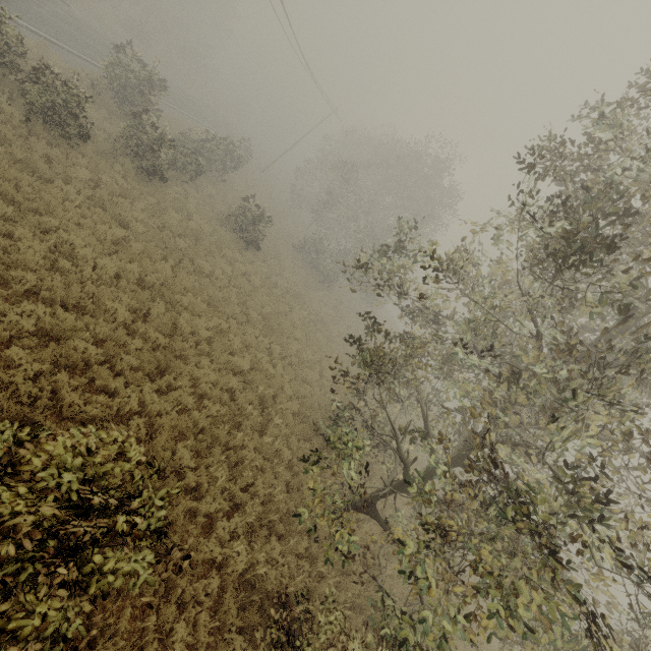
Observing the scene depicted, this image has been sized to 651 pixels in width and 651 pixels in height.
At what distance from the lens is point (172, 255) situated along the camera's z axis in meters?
13.2

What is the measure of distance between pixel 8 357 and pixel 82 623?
17.1ft

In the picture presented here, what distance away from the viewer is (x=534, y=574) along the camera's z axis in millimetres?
3732

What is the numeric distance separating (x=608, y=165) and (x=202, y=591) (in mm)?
11034

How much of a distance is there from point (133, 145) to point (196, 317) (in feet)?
32.8

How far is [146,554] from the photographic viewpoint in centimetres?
385

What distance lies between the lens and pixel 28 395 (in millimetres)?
6465

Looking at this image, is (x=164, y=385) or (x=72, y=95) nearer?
(x=164, y=385)

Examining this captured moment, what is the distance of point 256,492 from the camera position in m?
8.88

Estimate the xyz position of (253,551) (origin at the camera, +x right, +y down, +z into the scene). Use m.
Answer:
(-1.65, 5.20, 7.48)

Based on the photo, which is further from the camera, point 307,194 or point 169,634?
point 307,194

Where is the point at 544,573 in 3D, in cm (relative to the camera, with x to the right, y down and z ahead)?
(247, 279, 367)

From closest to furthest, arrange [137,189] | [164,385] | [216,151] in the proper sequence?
[164,385], [137,189], [216,151]

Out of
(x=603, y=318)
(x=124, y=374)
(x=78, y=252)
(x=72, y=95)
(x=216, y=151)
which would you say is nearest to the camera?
(x=603, y=318)

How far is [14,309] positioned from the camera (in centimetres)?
677

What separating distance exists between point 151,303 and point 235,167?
59.8ft

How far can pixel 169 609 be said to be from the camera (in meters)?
5.70

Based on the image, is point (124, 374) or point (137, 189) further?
point (137, 189)

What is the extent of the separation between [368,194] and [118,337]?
26.2 meters

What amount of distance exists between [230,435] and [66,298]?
5.70m

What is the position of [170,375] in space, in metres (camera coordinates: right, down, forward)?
(-4.30, 1.40, 9.03)
